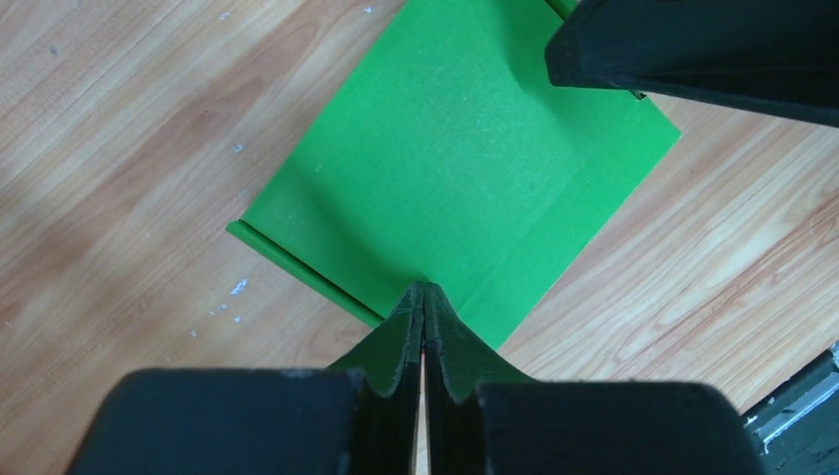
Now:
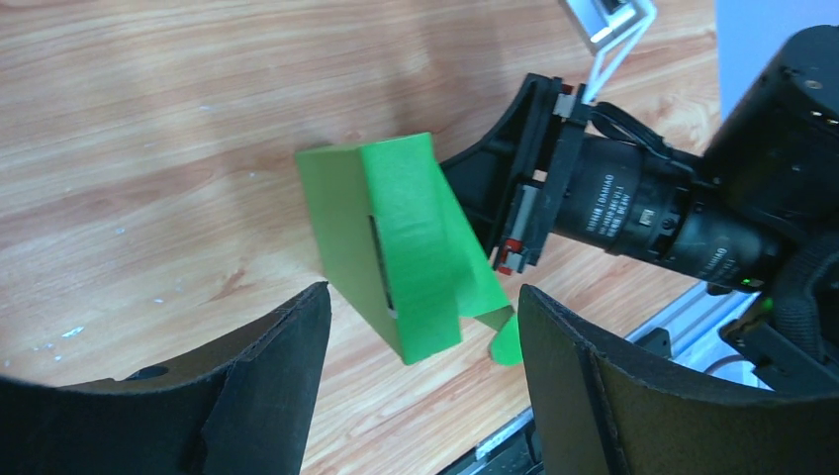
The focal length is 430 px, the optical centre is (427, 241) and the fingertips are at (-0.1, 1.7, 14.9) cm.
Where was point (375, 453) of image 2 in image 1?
[664, 377]
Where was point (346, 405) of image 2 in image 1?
[603, 318]
